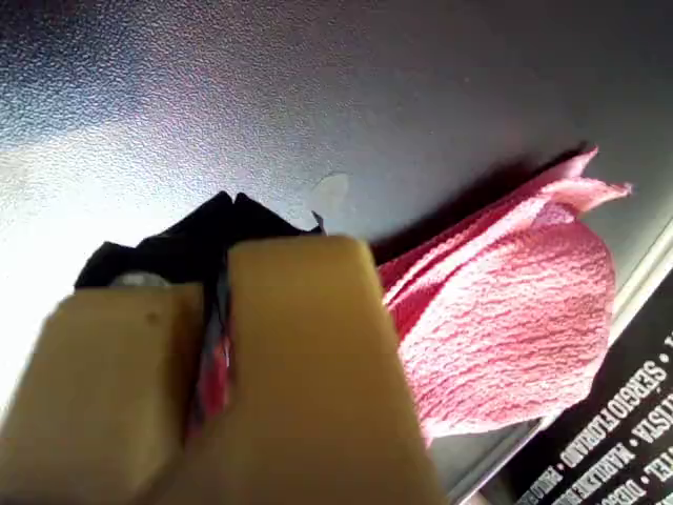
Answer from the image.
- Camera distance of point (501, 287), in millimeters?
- Around 200 mm.
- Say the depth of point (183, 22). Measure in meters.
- Around 0.086 m.
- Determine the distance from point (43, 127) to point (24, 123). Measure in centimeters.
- Around 0.3 cm.
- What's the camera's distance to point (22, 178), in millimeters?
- Around 88 mm.
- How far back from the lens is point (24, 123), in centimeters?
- Around 8.3 cm.
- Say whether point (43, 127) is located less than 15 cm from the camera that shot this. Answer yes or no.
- Yes.
